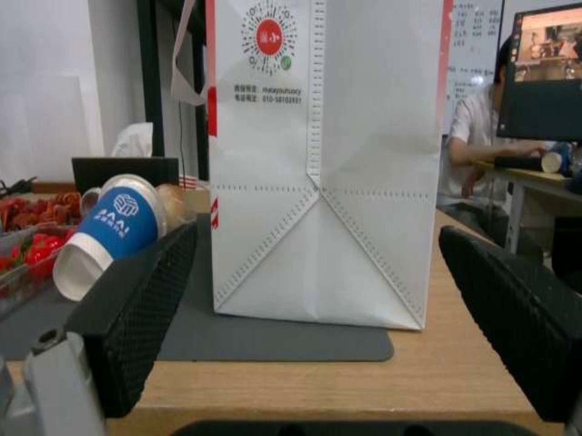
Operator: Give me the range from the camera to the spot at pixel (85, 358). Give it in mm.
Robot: 67
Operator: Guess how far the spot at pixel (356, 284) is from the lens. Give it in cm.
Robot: 26.0
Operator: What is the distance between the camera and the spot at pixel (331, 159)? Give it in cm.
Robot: 24.9
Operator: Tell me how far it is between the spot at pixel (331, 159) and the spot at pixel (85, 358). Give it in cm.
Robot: 20.8
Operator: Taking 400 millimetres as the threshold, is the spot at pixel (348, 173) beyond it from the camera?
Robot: nope
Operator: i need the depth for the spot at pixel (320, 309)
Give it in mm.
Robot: 267
